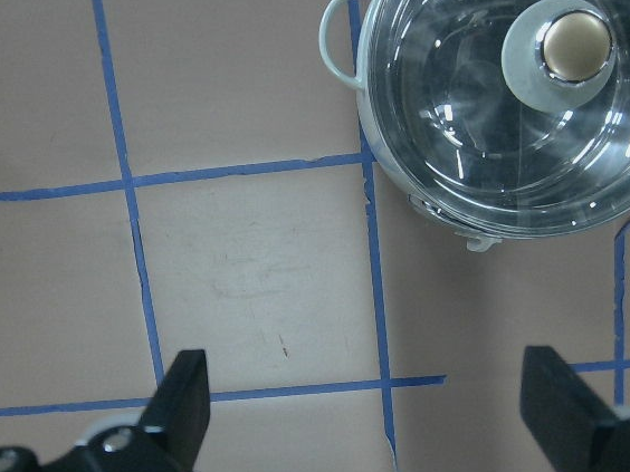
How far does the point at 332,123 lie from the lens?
1.640 ft

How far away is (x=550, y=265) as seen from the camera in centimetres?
50.9

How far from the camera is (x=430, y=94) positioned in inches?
15.86

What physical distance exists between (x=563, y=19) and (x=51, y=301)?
0.525 m

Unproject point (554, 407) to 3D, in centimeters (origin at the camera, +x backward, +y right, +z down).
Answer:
(-12.3, 5.7, 4.1)

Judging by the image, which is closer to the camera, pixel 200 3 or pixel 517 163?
pixel 517 163

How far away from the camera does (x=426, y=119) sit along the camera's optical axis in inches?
15.78

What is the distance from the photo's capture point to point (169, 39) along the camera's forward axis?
496 millimetres

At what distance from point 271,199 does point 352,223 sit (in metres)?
0.083

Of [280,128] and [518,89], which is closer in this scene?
[518,89]

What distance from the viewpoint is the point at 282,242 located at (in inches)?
20.62

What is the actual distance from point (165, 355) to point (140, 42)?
0.314m

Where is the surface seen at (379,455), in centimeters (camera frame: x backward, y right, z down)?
(-55.6, 6.9, 23.5)

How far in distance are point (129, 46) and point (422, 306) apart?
15.01 inches

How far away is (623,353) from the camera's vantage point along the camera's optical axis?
20.39 inches

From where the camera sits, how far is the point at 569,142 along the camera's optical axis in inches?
15.75

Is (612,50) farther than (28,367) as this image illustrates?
No

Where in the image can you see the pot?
(518, 103)
